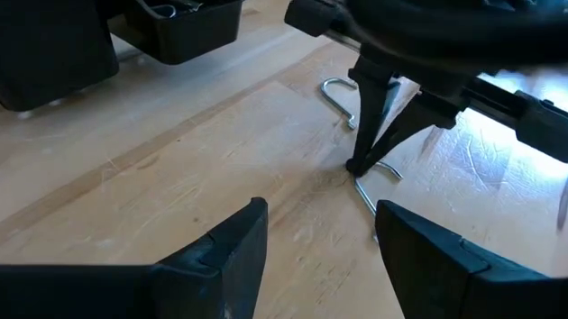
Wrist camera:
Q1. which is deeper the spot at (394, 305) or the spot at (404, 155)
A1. the spot at (404, 155)

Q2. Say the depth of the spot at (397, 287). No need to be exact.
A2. approximately 3 inches

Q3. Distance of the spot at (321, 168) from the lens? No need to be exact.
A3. approximately 9 inches

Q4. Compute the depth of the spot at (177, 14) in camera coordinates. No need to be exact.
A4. approximately 8 inches

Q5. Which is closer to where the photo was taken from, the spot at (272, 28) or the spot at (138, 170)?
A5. the spot at (138, 170)

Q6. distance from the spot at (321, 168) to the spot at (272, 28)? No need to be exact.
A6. approximately 9 inches

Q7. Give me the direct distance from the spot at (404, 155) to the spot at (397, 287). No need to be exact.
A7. approximately 7 inches

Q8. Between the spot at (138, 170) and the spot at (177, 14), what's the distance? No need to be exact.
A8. approximately 5 inches

